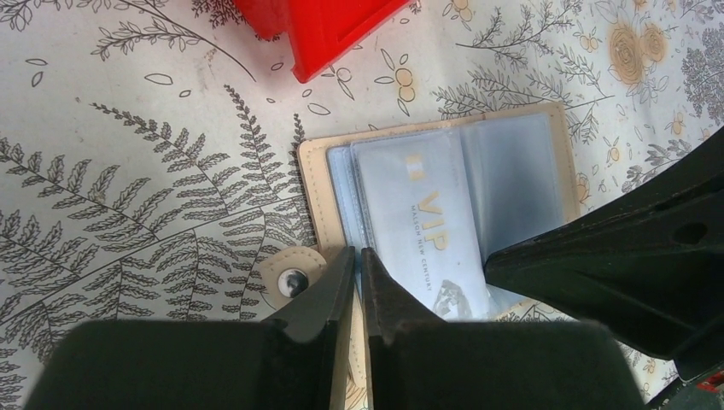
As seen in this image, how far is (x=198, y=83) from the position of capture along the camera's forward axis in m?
0.136

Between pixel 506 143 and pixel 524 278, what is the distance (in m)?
0.071

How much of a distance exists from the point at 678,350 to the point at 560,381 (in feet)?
0.547

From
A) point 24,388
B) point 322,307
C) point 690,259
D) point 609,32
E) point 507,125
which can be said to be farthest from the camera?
point 609,32

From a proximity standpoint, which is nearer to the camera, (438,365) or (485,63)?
(438,365)

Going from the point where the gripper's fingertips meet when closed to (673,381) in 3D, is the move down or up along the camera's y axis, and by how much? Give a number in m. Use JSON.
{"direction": "down", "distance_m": 0.106}

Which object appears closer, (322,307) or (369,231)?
(322,307)

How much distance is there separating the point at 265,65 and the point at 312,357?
0.132 m

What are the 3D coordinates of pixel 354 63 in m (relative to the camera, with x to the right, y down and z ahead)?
(-0.004, -0.065, 0.165)

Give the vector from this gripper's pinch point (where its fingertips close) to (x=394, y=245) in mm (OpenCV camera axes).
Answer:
(15, -3, 8)

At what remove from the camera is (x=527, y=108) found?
213mm

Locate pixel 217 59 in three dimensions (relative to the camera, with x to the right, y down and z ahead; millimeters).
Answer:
(-56, -57, 139)

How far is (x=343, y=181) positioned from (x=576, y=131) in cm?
16.9

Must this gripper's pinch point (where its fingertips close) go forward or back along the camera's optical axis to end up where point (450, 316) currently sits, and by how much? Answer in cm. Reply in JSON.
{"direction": "forward", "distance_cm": 1.9}

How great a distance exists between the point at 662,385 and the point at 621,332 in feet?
0.506

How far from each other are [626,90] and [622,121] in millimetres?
24

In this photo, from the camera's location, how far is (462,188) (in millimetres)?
175

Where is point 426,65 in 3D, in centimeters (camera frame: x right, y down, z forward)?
(3.1, -7.2, 18.3)

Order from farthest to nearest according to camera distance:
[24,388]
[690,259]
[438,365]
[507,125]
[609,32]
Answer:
[609,32] → [507,125] → [690,259] → [24,388] → [438,365]

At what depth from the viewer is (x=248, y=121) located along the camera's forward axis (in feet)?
0.469

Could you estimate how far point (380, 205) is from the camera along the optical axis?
15.6 centimetres

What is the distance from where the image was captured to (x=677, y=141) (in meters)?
0.286

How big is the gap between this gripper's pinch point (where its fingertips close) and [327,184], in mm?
31

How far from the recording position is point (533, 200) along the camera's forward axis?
0.199 meters

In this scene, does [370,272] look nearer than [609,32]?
Yes

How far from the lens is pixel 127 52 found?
12.6cm

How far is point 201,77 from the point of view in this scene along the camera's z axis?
5.37 inches
